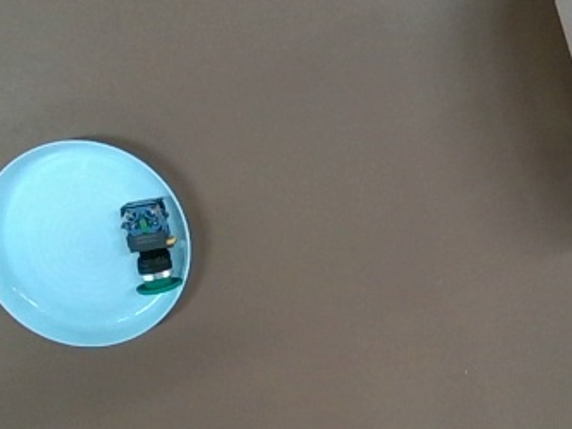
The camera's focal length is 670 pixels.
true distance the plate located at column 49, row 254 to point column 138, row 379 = 5.6 inches
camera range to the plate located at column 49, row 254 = 23.2 inches
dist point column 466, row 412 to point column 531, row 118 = 11.0 inches
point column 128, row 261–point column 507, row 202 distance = 13.2 inches
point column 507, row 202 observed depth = 22.9 inches
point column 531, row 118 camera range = 22.2 inches
